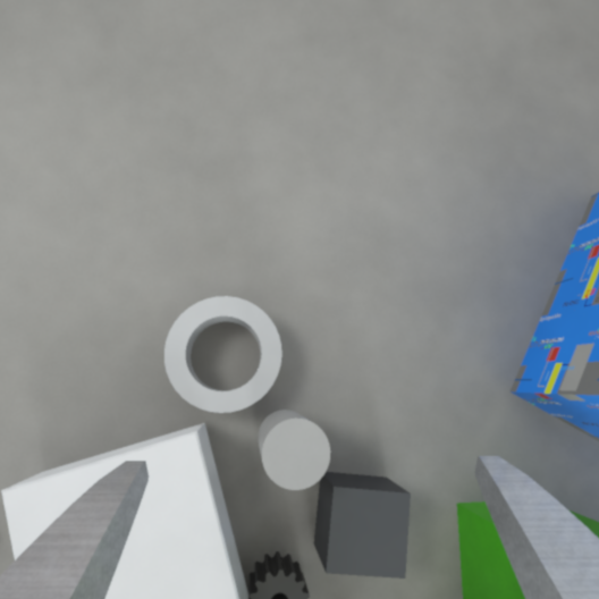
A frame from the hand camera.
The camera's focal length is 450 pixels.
distance camera to the cylinder at (293, 449) = 15.8 centimeters
depth to the gear at (277, 581) = 17.6 centimeters
viewer distance to the spot at pixel (136, 123) = 22.4 centimeters
distance the gear at (277, 581) to the cube at (362, 525) = 4.1 centimeters
the cube at (362, 525) distance from viewpoint = 17.3 centimeters
which nearer the spot at pixel (179, 224) or the spot at pixel (587, 102) = the spot at pixel (179, 224)
further back: the spot at pixel (470, 94) or the spot at pixel (498, 555) = the spot at pixel (470, 94)
the spot at pixel (579, 153) z distance from camera = 25.1 centimeters
